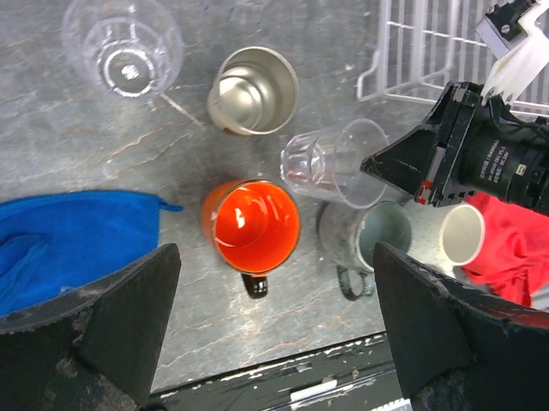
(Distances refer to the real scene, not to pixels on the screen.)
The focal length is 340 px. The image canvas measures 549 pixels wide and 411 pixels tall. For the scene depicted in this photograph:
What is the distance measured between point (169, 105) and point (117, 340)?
30.3 cm

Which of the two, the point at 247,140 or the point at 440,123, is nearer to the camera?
the point at 440,123

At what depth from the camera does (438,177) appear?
10.49 inches

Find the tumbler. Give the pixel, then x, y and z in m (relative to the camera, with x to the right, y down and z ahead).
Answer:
(330, 163), at (0.050, -0.041, 0.329)

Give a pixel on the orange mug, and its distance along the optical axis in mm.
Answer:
(253, 224), 387 mm

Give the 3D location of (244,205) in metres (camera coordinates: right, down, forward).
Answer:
(-0.041, 0.001, 0.382)

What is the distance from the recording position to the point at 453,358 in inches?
3.21

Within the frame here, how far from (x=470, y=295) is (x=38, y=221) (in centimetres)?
35.4

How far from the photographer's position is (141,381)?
0.352ft

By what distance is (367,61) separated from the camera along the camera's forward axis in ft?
1.430

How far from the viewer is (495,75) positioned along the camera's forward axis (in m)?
0.247

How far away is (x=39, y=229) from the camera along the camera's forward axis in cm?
31.1

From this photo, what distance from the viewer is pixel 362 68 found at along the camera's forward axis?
434 mm

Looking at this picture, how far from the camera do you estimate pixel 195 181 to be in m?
0.368

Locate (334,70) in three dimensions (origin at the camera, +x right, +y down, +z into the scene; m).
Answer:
(0.068, -0.169, 0.419)

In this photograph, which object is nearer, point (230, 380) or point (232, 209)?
point (232, 209)

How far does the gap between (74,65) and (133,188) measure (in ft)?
0.413

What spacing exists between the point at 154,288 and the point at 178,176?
0.259m

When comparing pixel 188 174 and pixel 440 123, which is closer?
pixel 440 123
